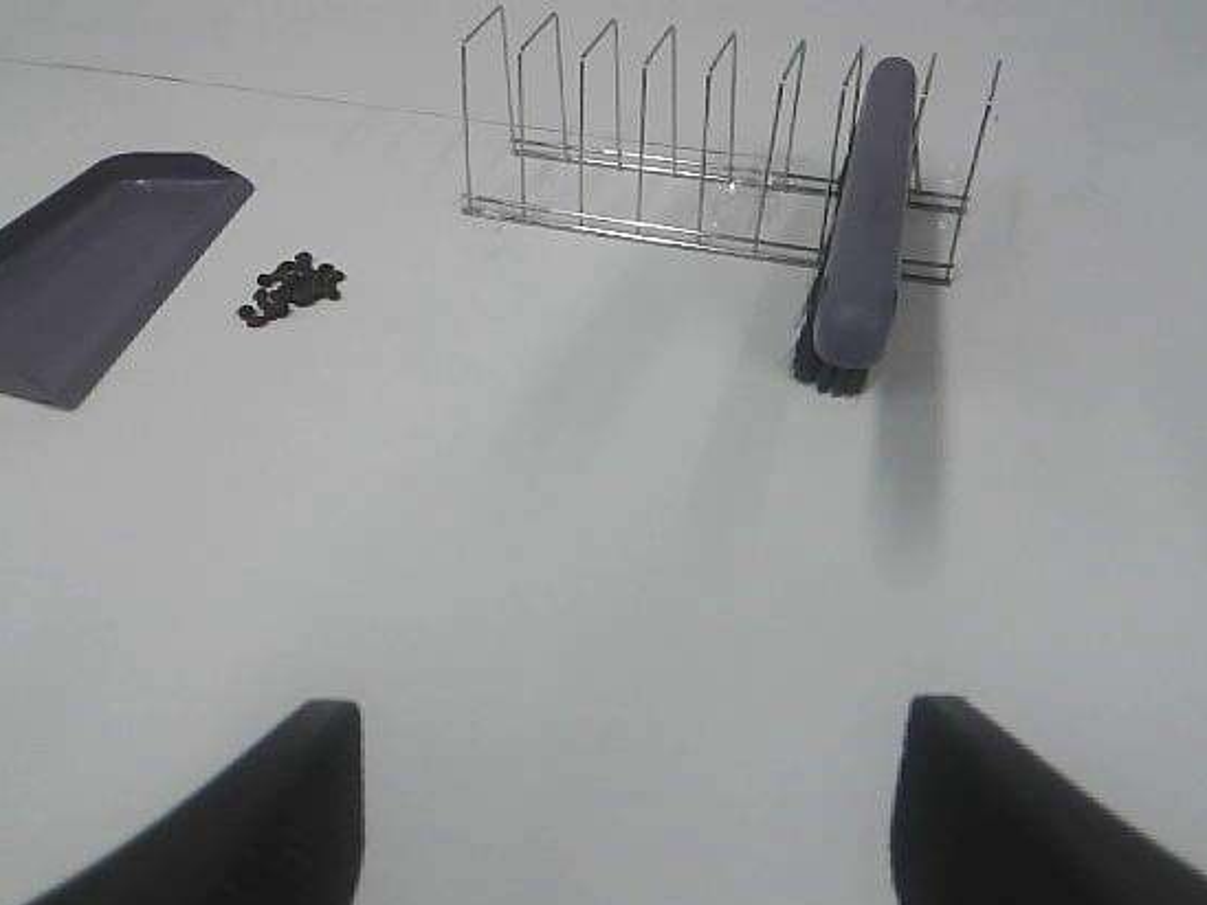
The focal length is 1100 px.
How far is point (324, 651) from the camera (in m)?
0.44
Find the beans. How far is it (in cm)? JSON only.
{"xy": [297, 286], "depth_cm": 61.3}
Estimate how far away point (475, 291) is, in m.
0.62
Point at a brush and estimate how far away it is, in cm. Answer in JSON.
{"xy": [862, 220], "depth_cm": 47.2}
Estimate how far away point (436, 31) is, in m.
0.85
